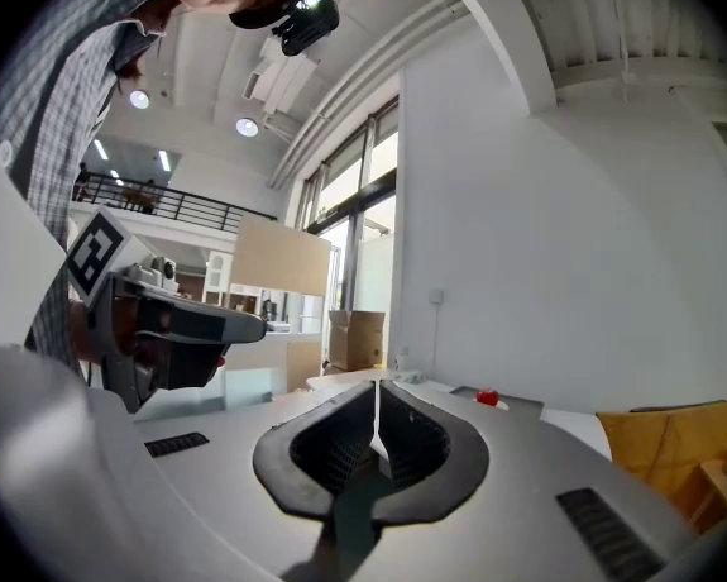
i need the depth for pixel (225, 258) 3.08 m
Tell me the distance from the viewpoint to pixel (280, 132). 3.76 m
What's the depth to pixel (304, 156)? 4.20 m
